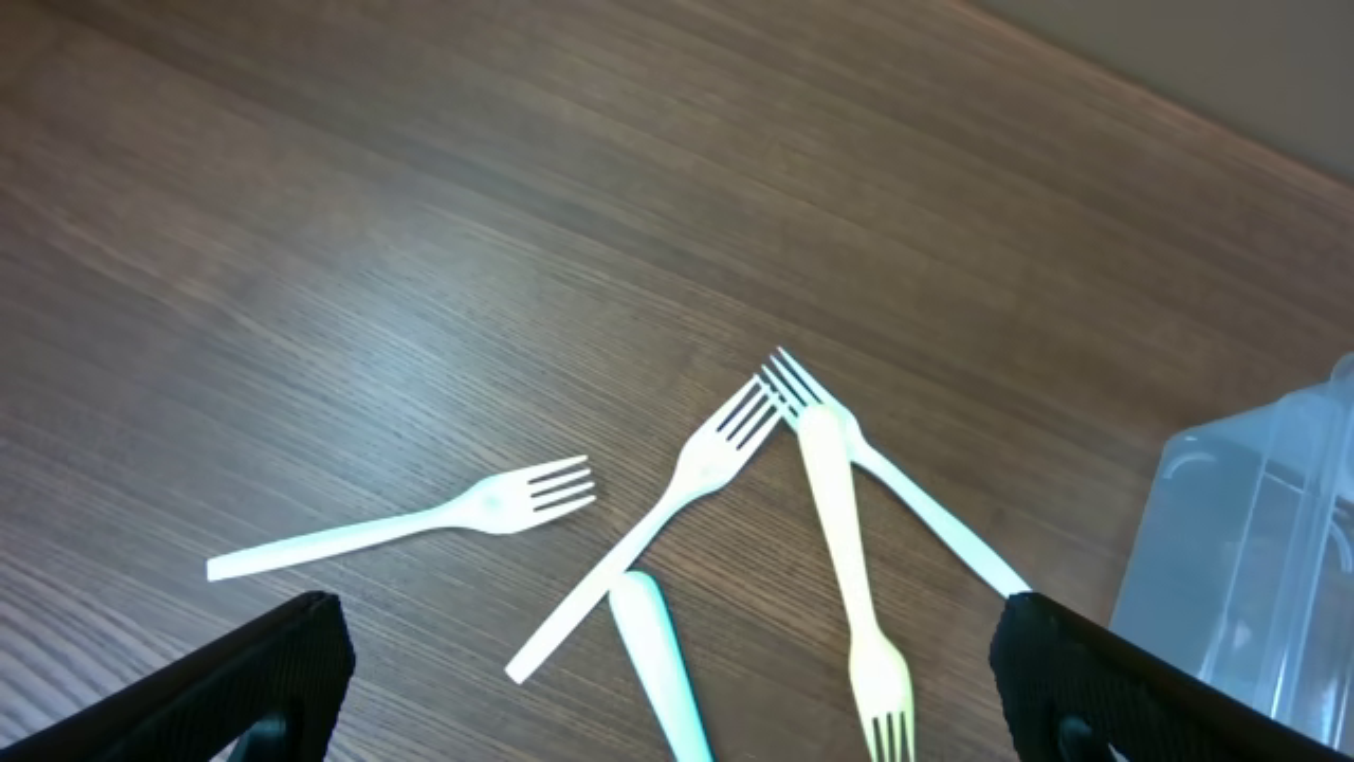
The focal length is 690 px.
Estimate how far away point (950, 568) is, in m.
0.322
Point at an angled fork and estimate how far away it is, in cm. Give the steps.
Position in the image: (510, 504)
Endpoints: (208, 578), (592, 482)
Span in pixels = sqrt((592 - 208)^2 + (578 - 482)^2) = 396 px
True span ≈ 16.8 cm
Distance from the camera = focal length * true span / span in pixels = 690 * 16.8 / 396 = 29.3 cm
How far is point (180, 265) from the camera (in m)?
0.329
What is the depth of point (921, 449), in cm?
33.8
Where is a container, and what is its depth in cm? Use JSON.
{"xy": [1234, 606], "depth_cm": 26.1}
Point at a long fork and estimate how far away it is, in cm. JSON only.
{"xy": [730, 434], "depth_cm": 32.8}
